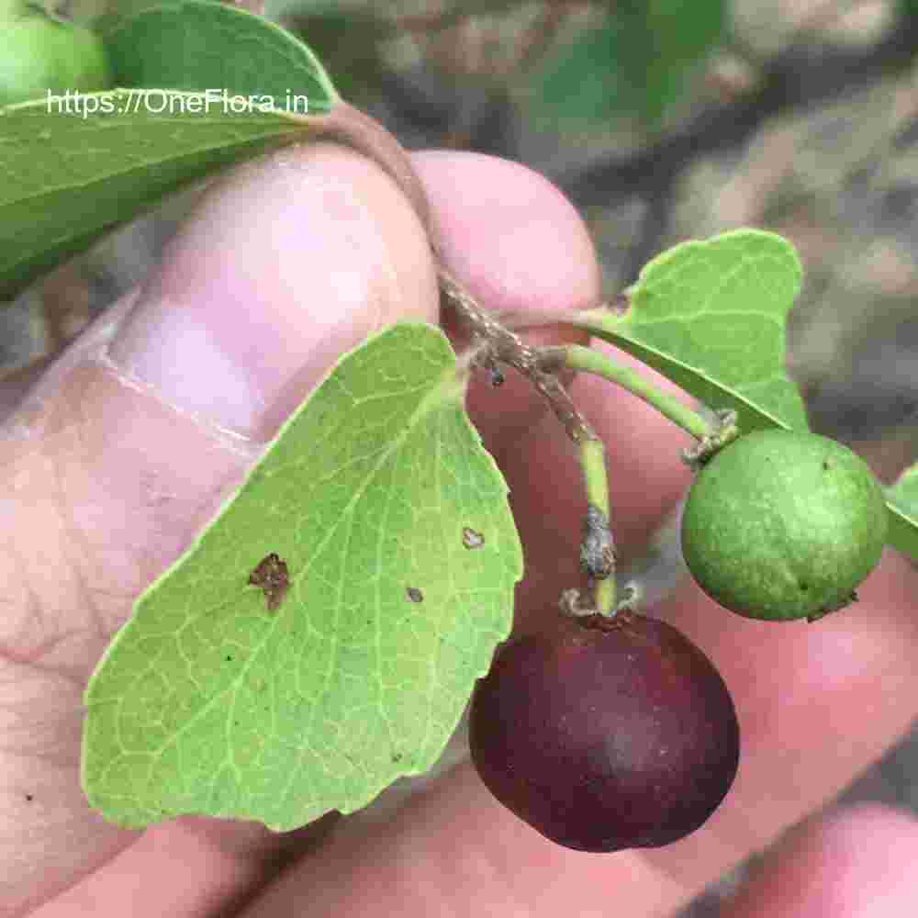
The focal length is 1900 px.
Question: gripper aperture needed for the dark purple fruit at (605, 733)? [inches] Answer in JSON.
Answer: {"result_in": 0.6}

Question: In this image, is the green leaf at (335, 617) narrower than 0.3 inches? Answer in JSON.
Answer: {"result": false}

Question: Looking at the green unripe fruit at (783, 525), how wide is it? [inches] Answer in JSON.
Answer: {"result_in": 0.5}

Question: What is the depth value of the green unripe fruit at (783, 525)? [inches] Answer in JSON.
Answer: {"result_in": 4.3}

